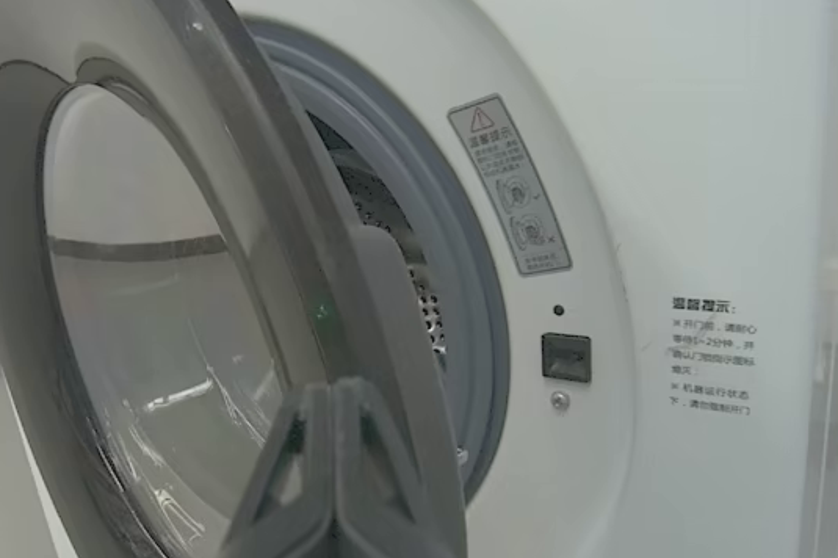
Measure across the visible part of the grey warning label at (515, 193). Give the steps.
Physical size ≈ 8.0 cm
Opposite edges: (472, 102), (553, 272)
Size in the image = √((553 - 472)² + (272 - 102)²) = 188 px
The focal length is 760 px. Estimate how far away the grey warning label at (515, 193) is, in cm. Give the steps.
Depth = focal length · physical size / size in the image = 760 · 8.0 / 188 = 32.3 cm
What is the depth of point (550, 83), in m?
0.284
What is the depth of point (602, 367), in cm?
32.0
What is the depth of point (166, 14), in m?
0.206
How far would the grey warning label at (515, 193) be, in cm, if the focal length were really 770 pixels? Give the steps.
Depth = focal length · physical size / size in the image = 770 · 8.0 / 188 = 32.8 cm
